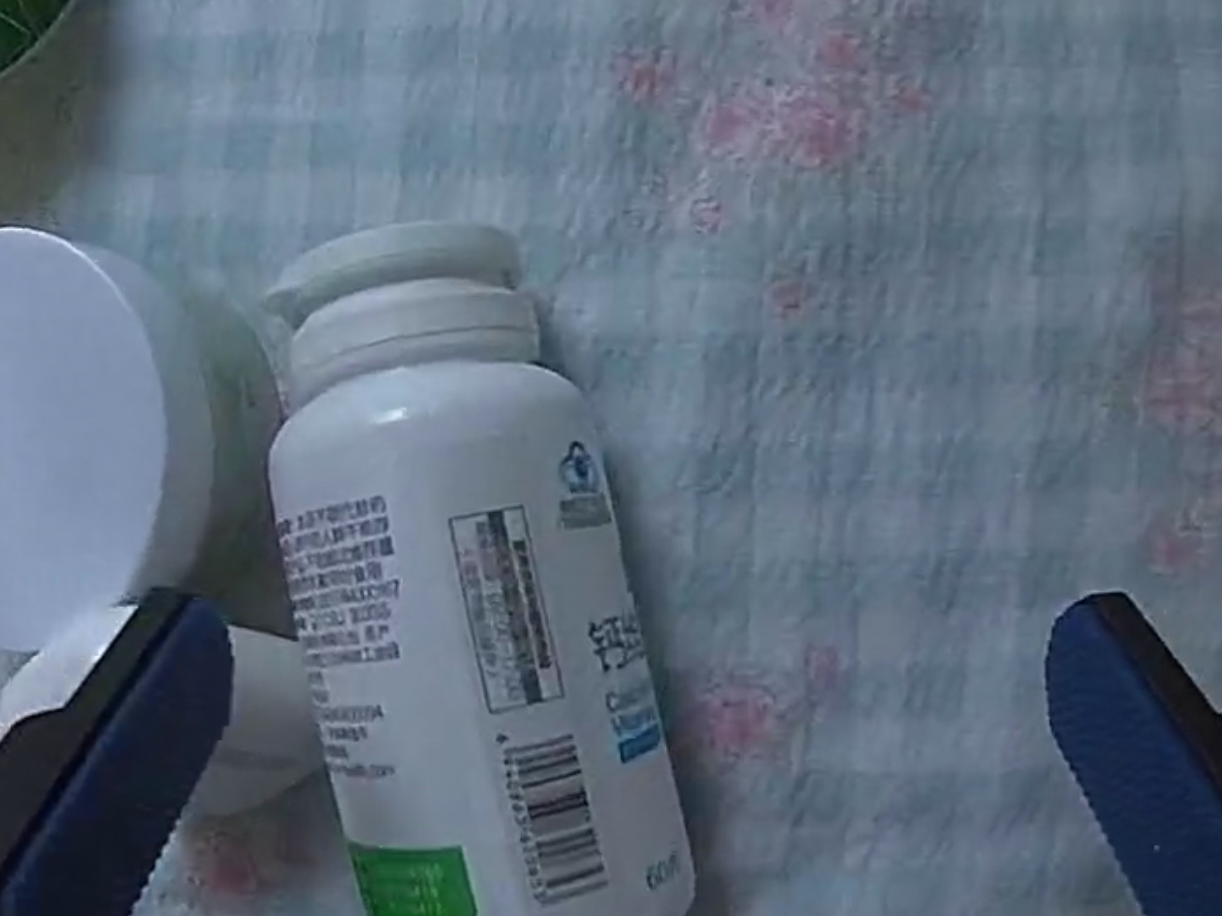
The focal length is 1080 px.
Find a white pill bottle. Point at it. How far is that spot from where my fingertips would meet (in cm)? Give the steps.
Where the fingertips would meet: at (642, 613), depth: about 12.9 cm
White pill bottle: at (438, 486), depth: about 13.8 cm
Ahead = object depth - fingertip depth = 13.8 - 12.9 = 0.9 cm
Right of the fingertips: about -2.6 cm
Down from the fingertips: about -1.4 cm
Distance = sqrt(ahead^2 + right^2 + down^2) = sqrt(0.9^2 + (-2.6)^2 + (-1.4)^2) = 3.1 cm
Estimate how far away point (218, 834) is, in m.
0.173
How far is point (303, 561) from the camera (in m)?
0.141
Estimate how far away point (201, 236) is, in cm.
18.9
